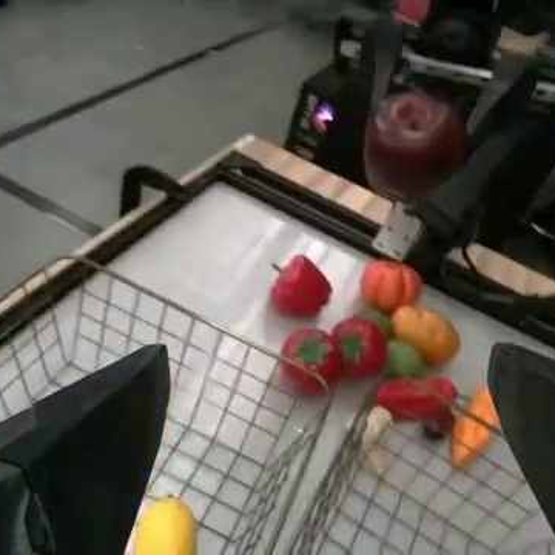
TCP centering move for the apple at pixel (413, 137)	Right 7.0 centimeters / up 3.4 centimeters
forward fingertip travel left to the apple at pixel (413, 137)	22.9 centimeters
